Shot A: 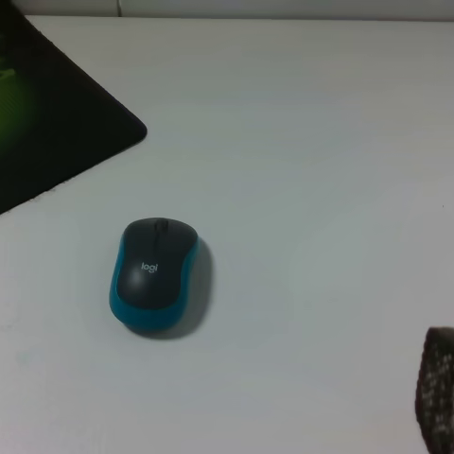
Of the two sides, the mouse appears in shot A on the left.
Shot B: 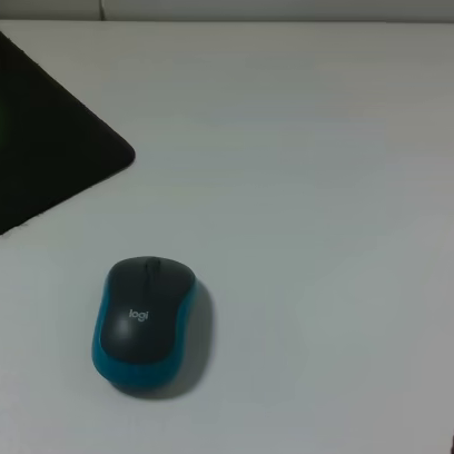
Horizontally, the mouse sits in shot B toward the left.
